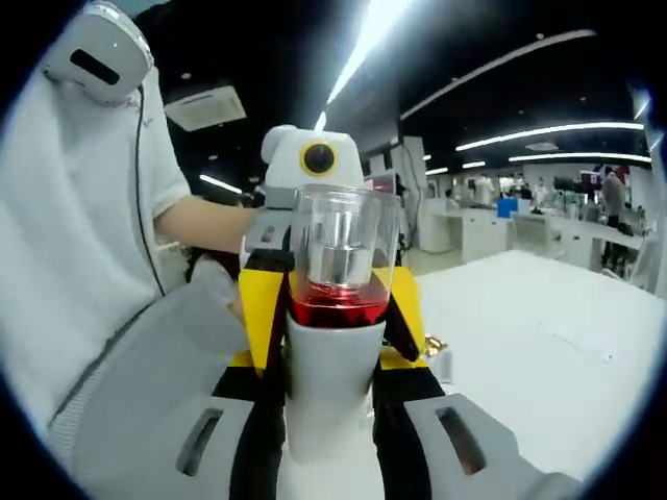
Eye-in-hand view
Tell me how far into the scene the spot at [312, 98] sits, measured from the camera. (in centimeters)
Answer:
About 258.1 centimeters from the camera.
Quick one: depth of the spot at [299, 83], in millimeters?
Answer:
I'd estimate 2197 millimeters.
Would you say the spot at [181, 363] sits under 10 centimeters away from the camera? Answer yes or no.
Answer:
no
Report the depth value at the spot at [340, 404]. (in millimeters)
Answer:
Its depth is about 77 millimeters.
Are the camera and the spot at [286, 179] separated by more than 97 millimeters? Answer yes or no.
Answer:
yes
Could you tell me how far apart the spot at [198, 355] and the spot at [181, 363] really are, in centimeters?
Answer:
That's roughly 3.4 centimeters.
